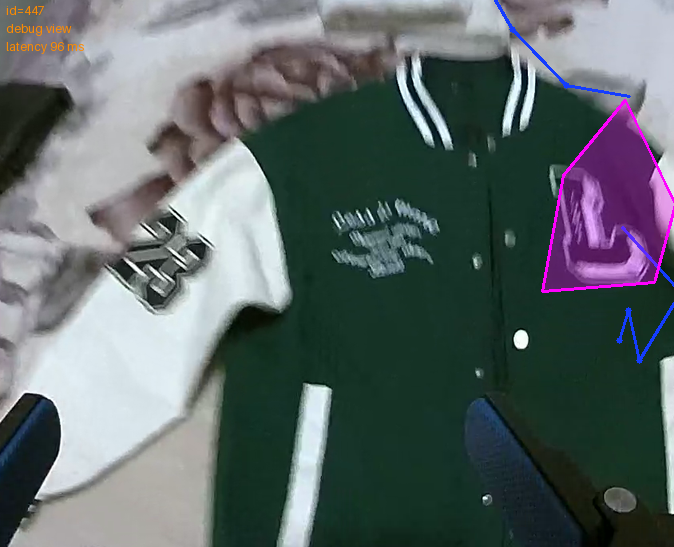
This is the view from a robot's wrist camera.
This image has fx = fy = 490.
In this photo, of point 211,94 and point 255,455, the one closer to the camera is point 255,455.
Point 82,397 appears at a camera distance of 472 millimetres.
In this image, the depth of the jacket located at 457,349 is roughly 449 millimetres.
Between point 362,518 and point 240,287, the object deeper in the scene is point 240,287.
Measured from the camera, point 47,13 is 871 millimetres away.
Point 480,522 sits 379 millimetres from the camera.
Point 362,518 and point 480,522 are 105 millimetres apart.
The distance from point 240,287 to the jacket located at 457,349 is 223 millimetres.
